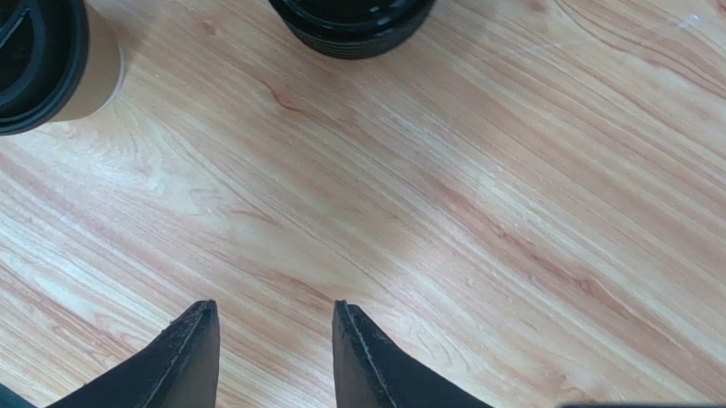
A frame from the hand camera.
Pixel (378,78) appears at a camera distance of 0.348 metres.
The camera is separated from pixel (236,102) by 0.345 metres.
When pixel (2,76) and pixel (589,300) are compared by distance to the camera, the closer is pixel (2,76).
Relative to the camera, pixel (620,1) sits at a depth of 0.353 metres.
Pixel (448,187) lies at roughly 0.354 metres from the camera.
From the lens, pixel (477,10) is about 0.349 metres away.
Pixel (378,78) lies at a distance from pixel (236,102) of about 0.082 metres.
